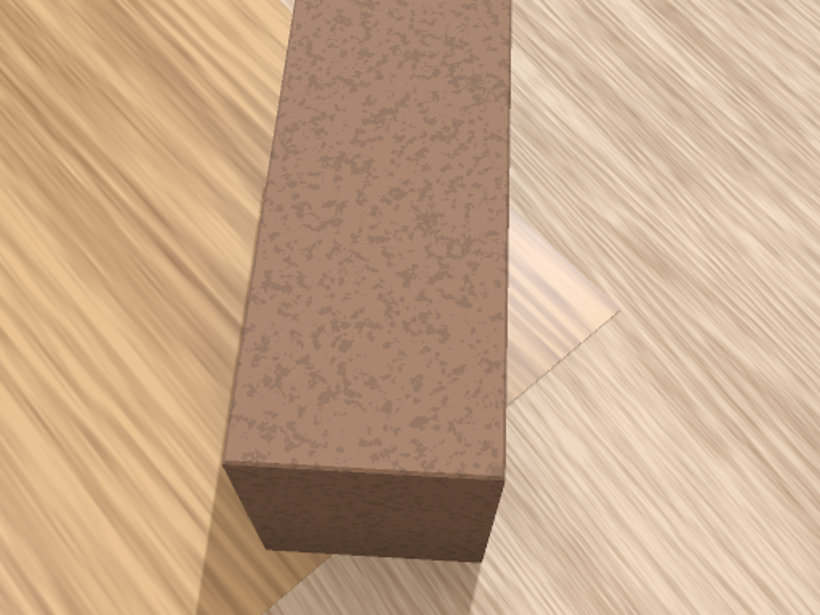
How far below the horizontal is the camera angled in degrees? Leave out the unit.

62

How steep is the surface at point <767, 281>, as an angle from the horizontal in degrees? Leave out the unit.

0

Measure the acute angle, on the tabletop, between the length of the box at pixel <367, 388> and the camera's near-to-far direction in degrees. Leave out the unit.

3

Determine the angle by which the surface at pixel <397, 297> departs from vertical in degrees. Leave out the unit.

90

